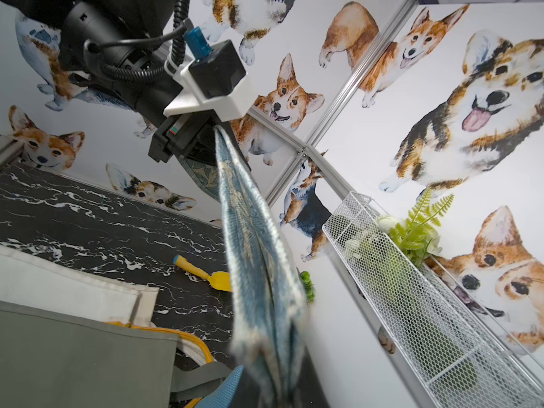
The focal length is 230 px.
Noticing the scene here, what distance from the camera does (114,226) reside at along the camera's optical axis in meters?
0.613

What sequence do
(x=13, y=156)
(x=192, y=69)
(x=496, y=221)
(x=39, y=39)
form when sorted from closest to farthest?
(x=192, y=69) → (x=496, y=221) → (x=39, y=39) → (x=13, y=156)

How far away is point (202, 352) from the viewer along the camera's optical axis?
1.555 ft

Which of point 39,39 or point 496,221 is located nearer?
point 496,221

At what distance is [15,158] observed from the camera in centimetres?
61.9

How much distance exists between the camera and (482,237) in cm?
40.8

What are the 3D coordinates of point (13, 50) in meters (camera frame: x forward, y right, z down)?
(0.540, -0.577, -0.321)

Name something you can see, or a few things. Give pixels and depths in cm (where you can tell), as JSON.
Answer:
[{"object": "yellow toy shovel", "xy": [213, 279], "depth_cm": 65.3}, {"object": "bag", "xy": [254, 248]}]

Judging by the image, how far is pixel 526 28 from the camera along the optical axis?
449 millimetres

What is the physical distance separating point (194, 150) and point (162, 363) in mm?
367

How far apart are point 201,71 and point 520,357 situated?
555 mm

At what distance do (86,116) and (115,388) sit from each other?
62.4 cm

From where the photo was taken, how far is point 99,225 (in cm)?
58.9

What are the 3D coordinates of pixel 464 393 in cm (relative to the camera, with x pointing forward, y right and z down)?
(29.2, 25.9, 23.7)

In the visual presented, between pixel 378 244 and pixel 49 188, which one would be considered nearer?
pixel 378 244

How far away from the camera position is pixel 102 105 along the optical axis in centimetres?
64.1

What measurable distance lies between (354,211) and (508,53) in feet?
1.471

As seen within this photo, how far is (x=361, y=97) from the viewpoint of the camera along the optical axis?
75.0cm
